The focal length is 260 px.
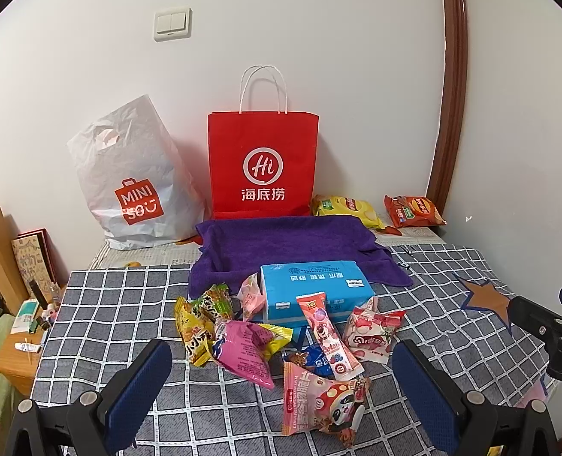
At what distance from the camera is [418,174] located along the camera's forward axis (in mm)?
778

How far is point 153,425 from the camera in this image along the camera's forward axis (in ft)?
0.670

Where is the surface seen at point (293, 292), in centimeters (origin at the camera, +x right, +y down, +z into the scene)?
(1.6, 8.5, 34.5)

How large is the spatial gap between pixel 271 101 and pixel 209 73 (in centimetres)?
16.9

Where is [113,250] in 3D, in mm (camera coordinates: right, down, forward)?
(-389, 40, 522)

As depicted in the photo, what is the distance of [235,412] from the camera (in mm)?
227

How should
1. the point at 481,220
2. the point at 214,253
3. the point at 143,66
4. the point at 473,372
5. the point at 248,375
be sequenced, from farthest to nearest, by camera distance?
the point at 481,220, the point at 143,66, the point at 214,253, the point at 473,372, the point at 248,375

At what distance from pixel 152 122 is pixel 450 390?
1.758 ft

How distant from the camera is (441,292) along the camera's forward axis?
0.430m

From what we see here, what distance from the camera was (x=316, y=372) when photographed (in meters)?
0.279

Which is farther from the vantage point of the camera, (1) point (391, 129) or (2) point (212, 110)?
(1) point (391, 129)

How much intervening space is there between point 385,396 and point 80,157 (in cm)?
66.3

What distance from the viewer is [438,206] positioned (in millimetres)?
793

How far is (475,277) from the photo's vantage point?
488 mm

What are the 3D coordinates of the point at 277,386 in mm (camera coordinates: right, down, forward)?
(-5, 183, 268)

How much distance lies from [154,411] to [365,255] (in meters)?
0.467

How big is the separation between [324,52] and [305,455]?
0.776m

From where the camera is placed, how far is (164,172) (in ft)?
1.555

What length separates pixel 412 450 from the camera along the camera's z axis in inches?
7.29

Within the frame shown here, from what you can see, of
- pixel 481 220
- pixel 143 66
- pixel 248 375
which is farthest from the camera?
pixel 481 220

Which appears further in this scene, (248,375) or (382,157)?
(382,157)

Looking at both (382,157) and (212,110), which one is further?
(382,157)

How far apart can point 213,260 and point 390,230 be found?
1.566 ft
